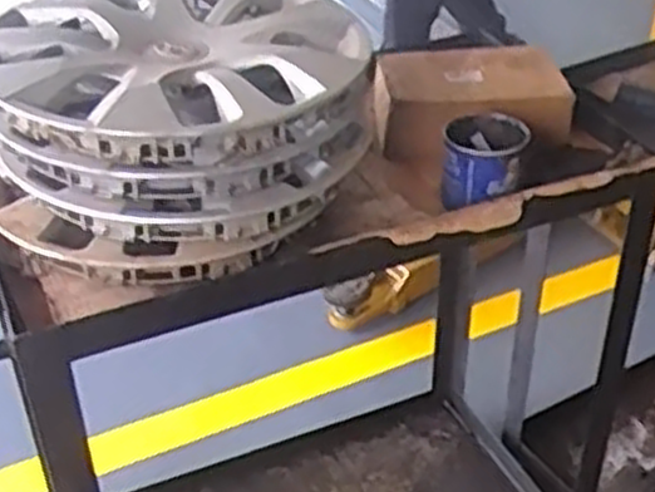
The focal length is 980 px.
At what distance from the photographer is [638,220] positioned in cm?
129.6

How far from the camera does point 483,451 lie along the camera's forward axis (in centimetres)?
190.2

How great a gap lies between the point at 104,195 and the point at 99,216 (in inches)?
1.61

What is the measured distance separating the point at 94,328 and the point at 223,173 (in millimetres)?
210

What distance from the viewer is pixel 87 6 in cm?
121.6

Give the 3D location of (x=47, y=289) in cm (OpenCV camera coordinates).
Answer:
(-31.5, 4.9, 110.4)

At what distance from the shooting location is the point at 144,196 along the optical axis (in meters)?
1.022

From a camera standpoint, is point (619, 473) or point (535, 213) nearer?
point (535, 213)

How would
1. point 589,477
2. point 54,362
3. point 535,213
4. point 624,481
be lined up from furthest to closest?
1. point 624,481
2. point 589,477
3. point 535,213
4. point 54,362

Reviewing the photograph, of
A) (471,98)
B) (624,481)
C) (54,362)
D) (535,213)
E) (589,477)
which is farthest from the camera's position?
(624,481)

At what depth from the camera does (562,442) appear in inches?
75.03

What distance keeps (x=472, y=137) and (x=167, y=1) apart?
407 millimetres

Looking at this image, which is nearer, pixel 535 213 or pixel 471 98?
pixel 535 213

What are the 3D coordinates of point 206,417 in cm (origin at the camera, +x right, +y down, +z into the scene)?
(-26.5, 37.5, 213.1)

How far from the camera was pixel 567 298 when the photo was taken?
7.543ft

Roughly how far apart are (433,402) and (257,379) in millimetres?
413

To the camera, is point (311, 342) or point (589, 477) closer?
point (589, 477)

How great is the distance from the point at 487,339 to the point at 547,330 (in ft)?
0.826

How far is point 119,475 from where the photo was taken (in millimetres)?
1999

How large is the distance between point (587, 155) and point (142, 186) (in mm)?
636

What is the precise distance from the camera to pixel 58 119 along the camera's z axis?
39.73 inches

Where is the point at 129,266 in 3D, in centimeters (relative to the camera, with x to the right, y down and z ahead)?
(-21.2, 2.3, 105.6)

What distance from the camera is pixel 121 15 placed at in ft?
4.065
